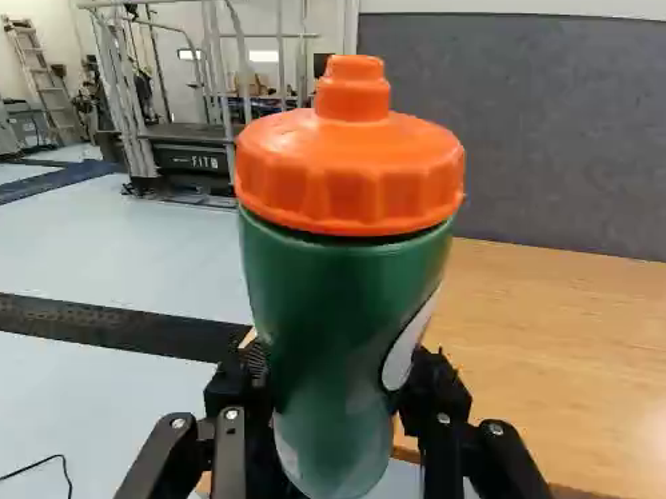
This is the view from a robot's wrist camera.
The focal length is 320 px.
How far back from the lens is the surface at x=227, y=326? 1.50 metres
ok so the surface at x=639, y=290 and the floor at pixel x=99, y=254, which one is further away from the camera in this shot the floor at pixel x=99, y=254
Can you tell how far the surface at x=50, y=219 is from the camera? 2.92 metres
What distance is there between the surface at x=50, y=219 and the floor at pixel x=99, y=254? 1.18 metres
